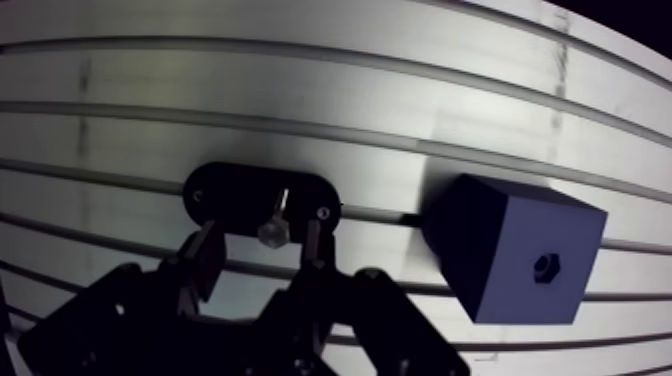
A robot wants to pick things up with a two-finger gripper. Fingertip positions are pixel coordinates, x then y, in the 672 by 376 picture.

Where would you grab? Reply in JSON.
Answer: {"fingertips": [[458, 308], [518, 175]]}

